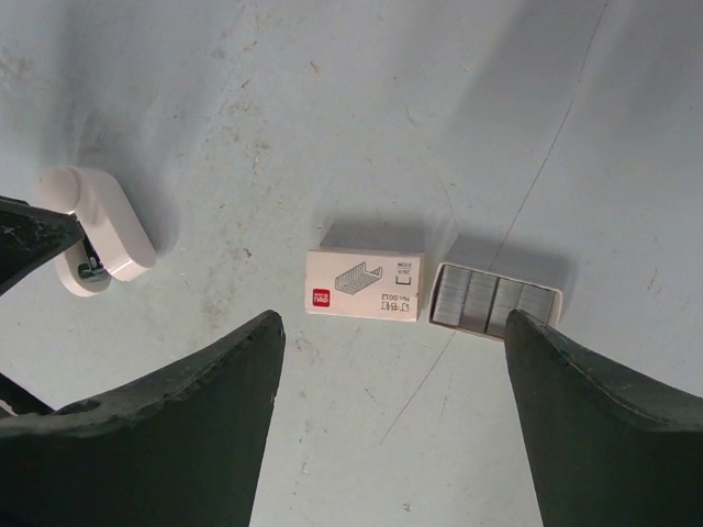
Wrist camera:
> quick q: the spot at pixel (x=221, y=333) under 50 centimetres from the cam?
yes
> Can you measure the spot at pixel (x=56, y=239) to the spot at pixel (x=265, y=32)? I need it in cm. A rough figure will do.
roughly 14 centimetres
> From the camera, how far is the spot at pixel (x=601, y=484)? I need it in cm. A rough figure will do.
roughly 8 centimetres
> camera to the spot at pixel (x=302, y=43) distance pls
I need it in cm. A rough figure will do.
roughly 23 centimetres
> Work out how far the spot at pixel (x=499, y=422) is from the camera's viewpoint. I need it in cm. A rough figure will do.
roughly 23 centimetres
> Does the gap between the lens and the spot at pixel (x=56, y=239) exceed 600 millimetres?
no
